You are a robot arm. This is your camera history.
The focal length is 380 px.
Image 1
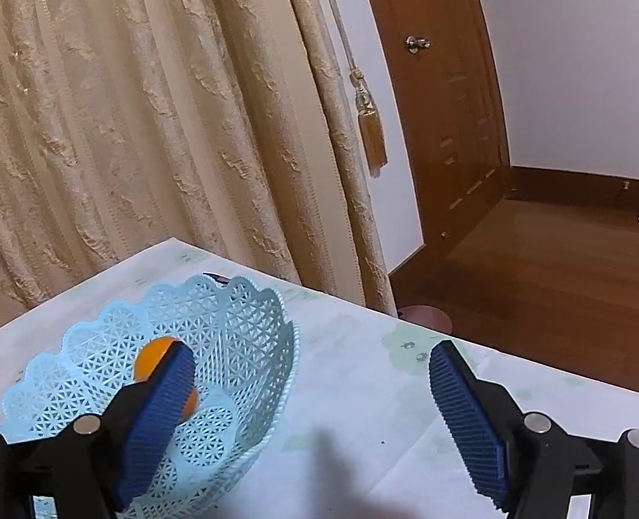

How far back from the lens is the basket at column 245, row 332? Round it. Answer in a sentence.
The z-distance from the camera to the basket at column 245, row 332 is 25 cm.
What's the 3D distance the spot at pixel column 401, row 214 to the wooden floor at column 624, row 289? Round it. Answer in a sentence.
The spot at pixel column 401, row 214 and the wooden floor at column 624, row 289 are 100 cm apart.
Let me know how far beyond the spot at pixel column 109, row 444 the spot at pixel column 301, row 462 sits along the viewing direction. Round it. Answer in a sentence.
Relative to the camera, the spot at pixel column 301, row 462 is deeper than the spot at pixel column 109, row 444 by 11 cm.
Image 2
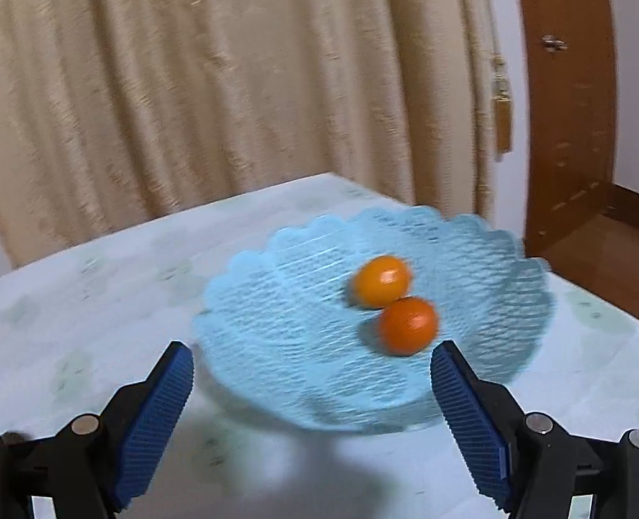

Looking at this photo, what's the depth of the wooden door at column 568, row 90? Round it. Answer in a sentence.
Measured from the camera, the wooden door at column 568, row 90 is 129 cm away.
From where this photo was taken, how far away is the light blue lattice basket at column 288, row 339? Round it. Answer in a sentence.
The range from the camera to the light blue lattice basket at column 288, row 339 is 26 cm.
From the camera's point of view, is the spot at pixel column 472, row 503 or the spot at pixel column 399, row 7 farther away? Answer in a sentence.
Of the spot at pixel column 399, row 7 and the spot at pixel column 472, row 503, the one with the larger depth is the spot at pixel column 399, row 7.
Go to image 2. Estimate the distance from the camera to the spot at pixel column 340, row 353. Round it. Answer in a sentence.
The camera sees the spot at pixel column 340, row 353 at a depth of 25 cm.
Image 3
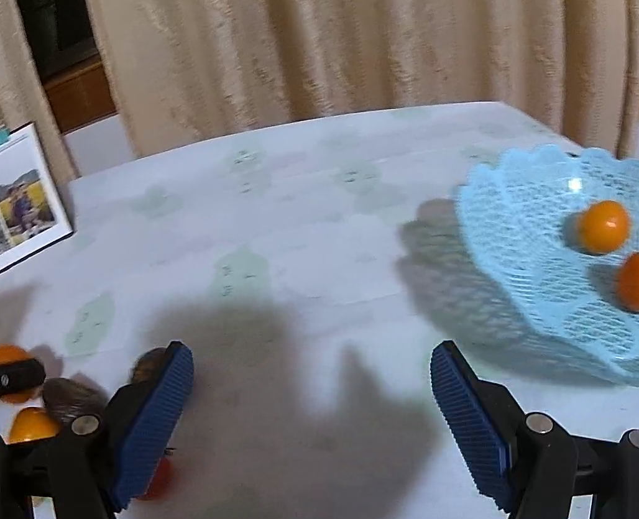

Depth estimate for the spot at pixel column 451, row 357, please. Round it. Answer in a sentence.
The range from the camera to the spot at pixel column 451, row 357 is 10 cm.
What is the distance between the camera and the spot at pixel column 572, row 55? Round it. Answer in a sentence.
Relative to the camera, the spot at pixel column 572, row 55 sits at a depth of 63 cm.
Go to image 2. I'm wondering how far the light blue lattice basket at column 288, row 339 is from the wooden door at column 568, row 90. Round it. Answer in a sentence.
The vector from the wooden door at column 568, row 90 to the light blue lattice basket at column 288, row 339 has a length of 171 cm.
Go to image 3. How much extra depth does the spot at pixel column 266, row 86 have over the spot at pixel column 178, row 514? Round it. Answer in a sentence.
Along the depth axis, the spot at pixel column 266, row 86 lies beyond the spot at pixel column 178, row 514 by 53 cm.
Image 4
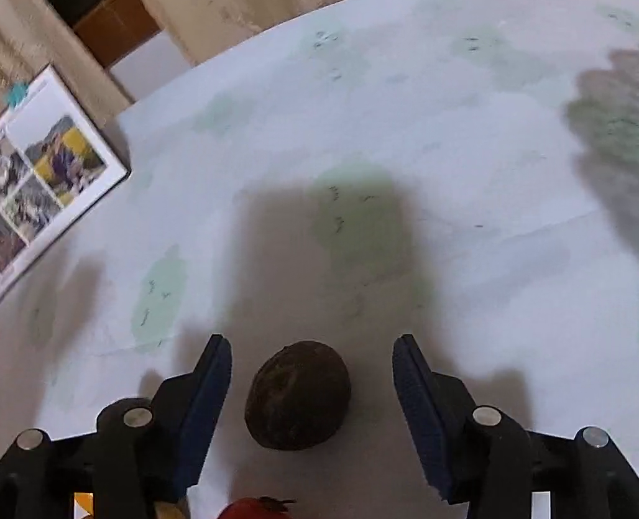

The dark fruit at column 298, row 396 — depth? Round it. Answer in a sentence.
The dark fruit at column 298, row 396 lies at roughly 12 cm from the camera.
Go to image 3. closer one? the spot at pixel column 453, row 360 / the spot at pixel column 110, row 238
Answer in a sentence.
Measured from the camera, the closer of the spot at pixel column 453, row 360 and the spot at pixel column 110, row 238 is the spot at pixel column 453, row 360.
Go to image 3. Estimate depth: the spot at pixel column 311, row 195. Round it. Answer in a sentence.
Relative to the camera, the spot at pixel column 311, row 195 sits at a depth of 35 cm.
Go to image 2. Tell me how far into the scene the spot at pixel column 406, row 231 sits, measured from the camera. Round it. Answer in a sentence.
The image puts the spot at pixel column 406, row 231 at a depth of 31 cm.
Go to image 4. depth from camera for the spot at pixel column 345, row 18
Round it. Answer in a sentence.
The depth of the spot at pixel column 345, row 18 is 31 cm.
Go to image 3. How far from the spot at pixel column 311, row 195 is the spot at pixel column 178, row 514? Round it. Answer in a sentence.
distance from the spot at pixel column 178, row 514 to the spot at pixel column 311, row 195 is roughly 28 cm
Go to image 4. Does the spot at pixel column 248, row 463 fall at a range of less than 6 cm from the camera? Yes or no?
no
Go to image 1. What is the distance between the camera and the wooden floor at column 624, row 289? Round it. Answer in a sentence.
The distance from the camera to the wooden floor at column 624, row 289 is 117 cm.
